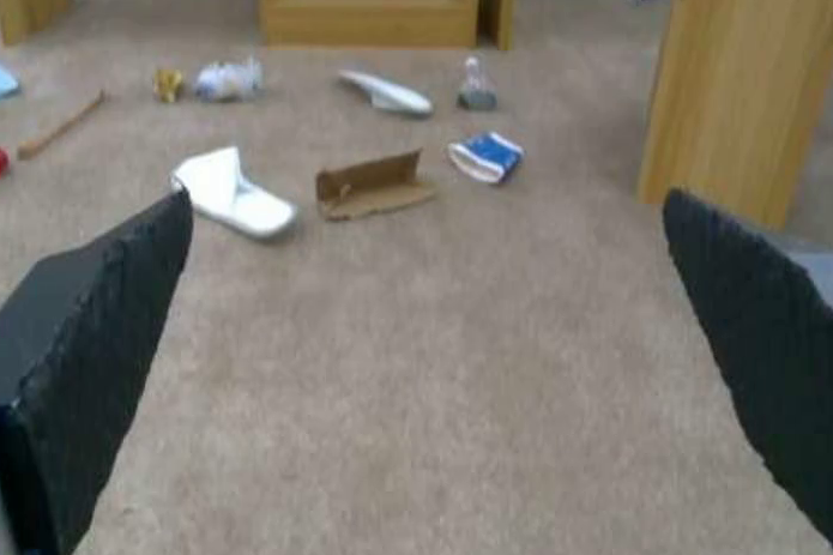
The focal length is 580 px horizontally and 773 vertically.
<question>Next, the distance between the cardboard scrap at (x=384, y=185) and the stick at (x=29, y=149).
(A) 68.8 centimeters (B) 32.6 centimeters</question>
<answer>(A) 68.8 centimeters</answer>
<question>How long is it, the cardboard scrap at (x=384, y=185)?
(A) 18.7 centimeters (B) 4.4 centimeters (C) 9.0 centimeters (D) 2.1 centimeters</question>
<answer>(A) 18.7 centimeters</answer>
